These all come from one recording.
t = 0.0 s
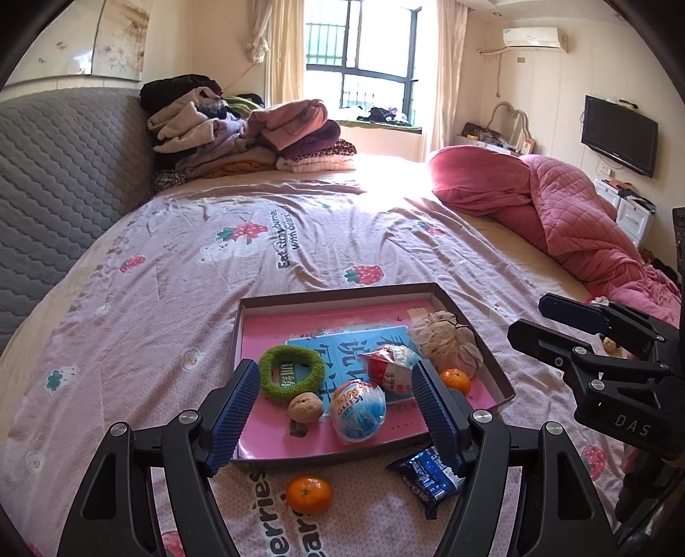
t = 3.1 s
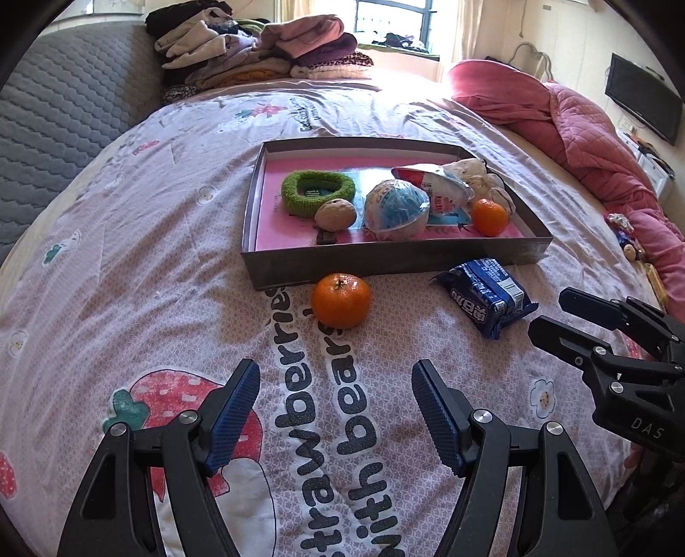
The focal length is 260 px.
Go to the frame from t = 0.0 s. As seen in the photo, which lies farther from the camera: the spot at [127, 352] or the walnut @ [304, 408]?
The spot at [127, 352]
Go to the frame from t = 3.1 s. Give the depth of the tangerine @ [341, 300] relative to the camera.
~16.1 centimetres
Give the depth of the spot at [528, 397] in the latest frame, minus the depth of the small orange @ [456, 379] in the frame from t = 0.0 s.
-10.9 centimetres
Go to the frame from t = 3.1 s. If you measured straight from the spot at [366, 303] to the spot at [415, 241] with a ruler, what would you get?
~6.1 centimetres
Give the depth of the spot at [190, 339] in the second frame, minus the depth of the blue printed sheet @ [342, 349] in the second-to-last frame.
-16.5 centimetres
